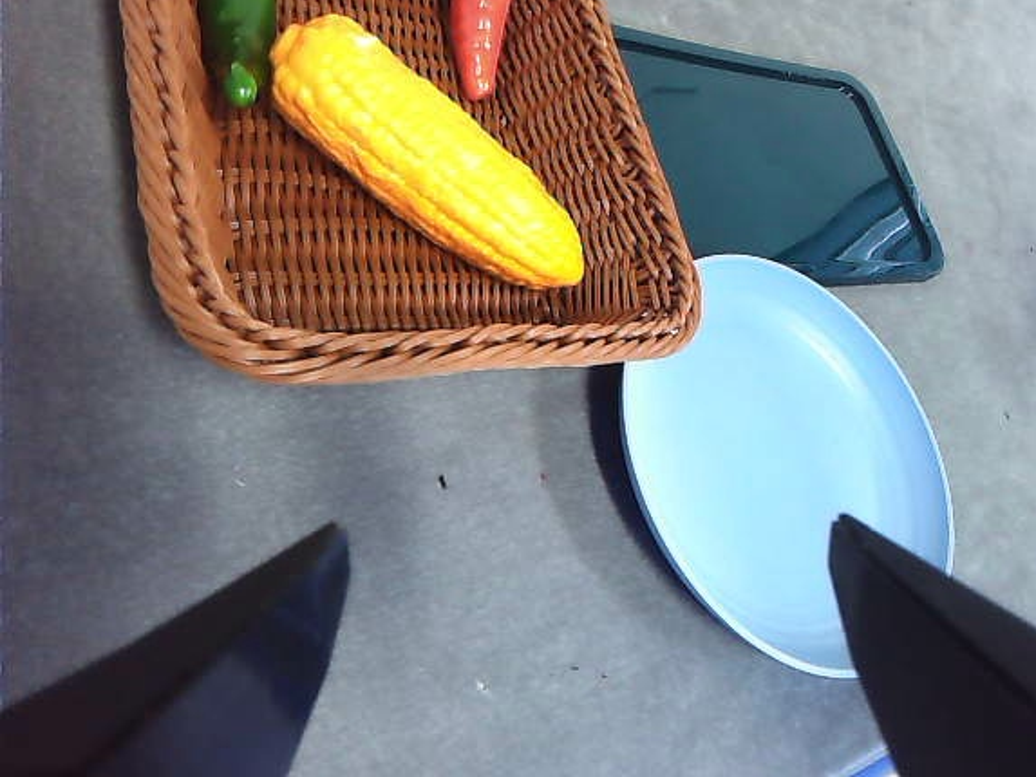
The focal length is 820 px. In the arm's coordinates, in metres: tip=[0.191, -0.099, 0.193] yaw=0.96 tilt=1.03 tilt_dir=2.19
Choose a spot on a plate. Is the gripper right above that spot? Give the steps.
Plate: pixel (787, 454)
Going straight down, the gripper lands at: (313, 723)
Gap right in the image ≈ 0.208 m
Gap up in the image ≈ 0.137 m
Image right, in the arm's axes = (cos(yaw), sin(yaw)) = (cos(0.96), sin(0.96)) = (0.574, 0.819)
Image up, in the arm's axes = (-sin(yaw), cos(yaw)) = (-0.819, 0.574)
Move = gap right × image right + gap up × image up = 0.208 × (0.574, 0.819) + 0.137 × (-0.819, 0.574) = (0.007, 0.249) m
Target = tip + move = (0.191, -0.099) + (0.007, 0.249) = (0.198, 0.150) m
Length of the move = √(0.007² + 0.249²) = 0.249 m
Lined up (within 0.02 m)? 0.249 ≥ 0.02, so no
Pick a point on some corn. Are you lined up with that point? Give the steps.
Corn: pixel (425, 150)
Going straight down, the gripper lands at: (313, 723)
Gap right in the image ≈ -0.009 m (measured parallel to the ground, though from here the point appears right of the landing spot)
Gap up in the image ≈ 0.183 m
Image right, in the arm's axes = (cos(yaw), sin(yaw)) = (cos(0.96), sin(0.96)) = (0.574, 0.819)
Image up, in the arm's axes = (-sin(yaw), cos(yaw)) = (-0.819, 0.574)
Move = gap right × image right + gap up × image up = -0.009 × (0.574, 0.819) + 0.183 × (-0.819, 0.574) = (-0.155, 0.098) m
Target = tip + move = (0.191, -0.099) + (-0.155, 0.098) = (0.036, -0.001) m
Length of the move = √((-0.155)² + 0.098²) = 0.183 m
Lined up (within 0.02 m)? 0.183 ≥ 0.02, so no
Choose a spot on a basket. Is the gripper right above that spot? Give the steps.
Basket: pixel (183, 217)
Going straight down, the gripper lands at: (313, 723)
Gap right in the image ≈ -0.074 m
Gap up in the image ≈ 0.115 m
Image right, in the arm's axes = (cos(yaw), sin(yaw)) = (cos(0.96), sin(0.96)) = (0.574, 0.819)
Image up, in the arm's axes = (-sin(yaw), cos(yaw)) = (-0.819, 0.574)
Move = gap right × image right + gap up × image up = -0.074 × (0.574, 0.819) + 0.115 × (-0.819, 0.574) = (-0.137, 0.005) m
Target = tip + move = (0.191, -0.099) + (-0.137, 0.005) = (0.054, -0.094) m
Length of the move = √((-0.137)² + 0.005²) = 0.137 m
Lined up (within 0.02 m)? 0.137 ≥ 0.02, so no
